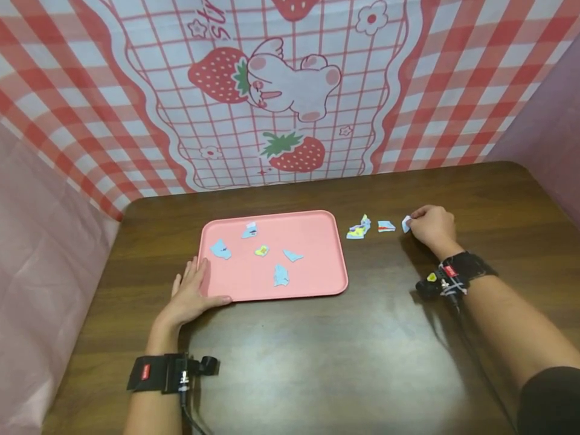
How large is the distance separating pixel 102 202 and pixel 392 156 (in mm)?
697

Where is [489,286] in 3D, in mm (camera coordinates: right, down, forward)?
(284, 110, 438)

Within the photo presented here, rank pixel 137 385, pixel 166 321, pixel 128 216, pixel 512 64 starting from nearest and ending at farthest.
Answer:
pixel 137 385 < pixel 166 321 < pixel 512 64 < pixel 128 216

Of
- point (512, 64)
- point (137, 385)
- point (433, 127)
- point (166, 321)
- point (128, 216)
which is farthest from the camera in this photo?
point (128, 216)

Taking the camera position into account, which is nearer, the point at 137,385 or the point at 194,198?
the point at 137,385

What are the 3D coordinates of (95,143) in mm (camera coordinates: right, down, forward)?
(-405, -170, 586)

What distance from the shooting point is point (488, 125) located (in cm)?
65.0

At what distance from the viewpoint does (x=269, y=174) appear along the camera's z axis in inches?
28.34

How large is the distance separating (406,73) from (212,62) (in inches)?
12.89

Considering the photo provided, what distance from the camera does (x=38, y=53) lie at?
0.43m

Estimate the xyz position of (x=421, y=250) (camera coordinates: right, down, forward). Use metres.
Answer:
(0.265, 0.074, 0.612)

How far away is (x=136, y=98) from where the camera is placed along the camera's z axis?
500mm

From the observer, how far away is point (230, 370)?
0.49 meters

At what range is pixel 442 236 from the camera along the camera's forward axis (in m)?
0.54

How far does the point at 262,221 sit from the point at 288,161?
0.541 ft

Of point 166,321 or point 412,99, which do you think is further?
point 412,99

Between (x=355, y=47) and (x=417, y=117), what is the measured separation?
235 mm

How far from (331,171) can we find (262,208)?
198 millimetres

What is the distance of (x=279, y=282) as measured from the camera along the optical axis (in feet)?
1.93

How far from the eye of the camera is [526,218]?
62.2cm

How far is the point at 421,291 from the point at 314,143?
0.38 m

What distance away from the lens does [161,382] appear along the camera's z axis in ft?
1.39

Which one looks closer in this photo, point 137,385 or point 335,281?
point 137,385
